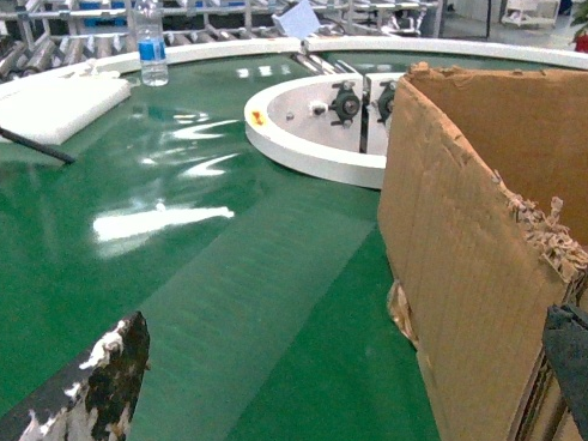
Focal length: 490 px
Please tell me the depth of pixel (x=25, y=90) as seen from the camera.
Around 99.5cm.
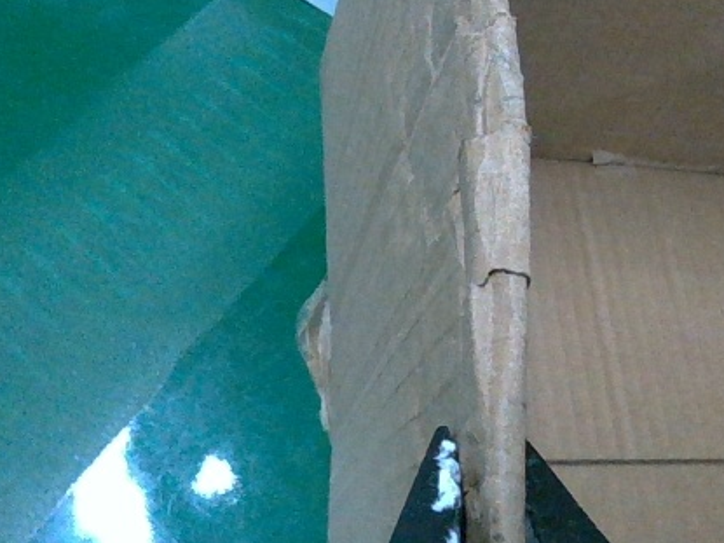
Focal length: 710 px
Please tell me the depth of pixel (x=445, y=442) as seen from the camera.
Around 8.4cm.
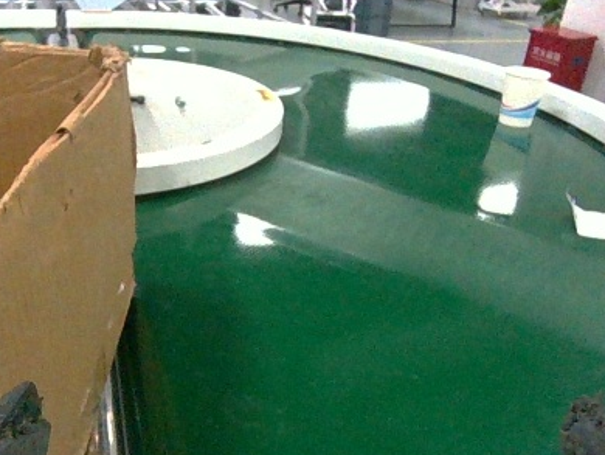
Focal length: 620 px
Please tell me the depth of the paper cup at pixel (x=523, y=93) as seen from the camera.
Around 105.1cm.
